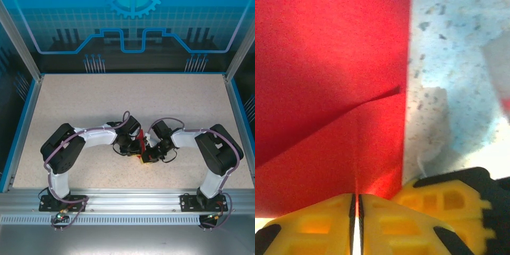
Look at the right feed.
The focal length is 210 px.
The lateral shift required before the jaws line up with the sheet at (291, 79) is 2.0 centimeters left.
